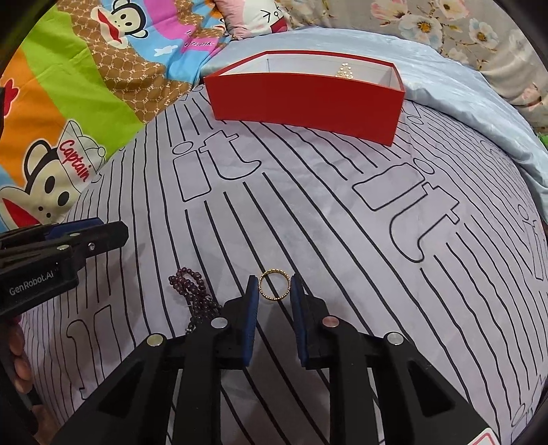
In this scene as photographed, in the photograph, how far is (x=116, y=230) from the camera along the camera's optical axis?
0.118 meters

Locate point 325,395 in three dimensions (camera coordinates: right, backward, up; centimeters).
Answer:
(2.8, -8.9, -9.2)

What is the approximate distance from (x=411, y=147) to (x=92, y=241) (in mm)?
296

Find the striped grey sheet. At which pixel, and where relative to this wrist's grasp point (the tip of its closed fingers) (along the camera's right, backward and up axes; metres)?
(343, 240), offset (0.045, -0.011, 0.030)

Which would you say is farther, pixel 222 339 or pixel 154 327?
pixel 154 327

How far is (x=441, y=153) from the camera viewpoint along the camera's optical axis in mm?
181

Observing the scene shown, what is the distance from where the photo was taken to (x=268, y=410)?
0.285 ft

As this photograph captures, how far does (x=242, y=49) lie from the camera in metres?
0.427

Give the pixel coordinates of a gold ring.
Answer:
(274, 286)

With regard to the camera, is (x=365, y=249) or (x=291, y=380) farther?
(x=365, y=249)

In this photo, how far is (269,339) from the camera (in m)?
0.112

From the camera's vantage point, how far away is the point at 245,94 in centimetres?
20.6

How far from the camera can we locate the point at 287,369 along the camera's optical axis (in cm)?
10.1

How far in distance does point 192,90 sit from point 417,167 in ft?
1.389

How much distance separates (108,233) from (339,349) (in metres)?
0.147

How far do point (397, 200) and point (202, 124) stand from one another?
251 millimetres

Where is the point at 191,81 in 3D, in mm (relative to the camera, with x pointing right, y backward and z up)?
(-190, -369, 340)

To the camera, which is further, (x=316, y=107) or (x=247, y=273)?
(x=316, y=107)

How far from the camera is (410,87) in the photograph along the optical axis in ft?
0.782
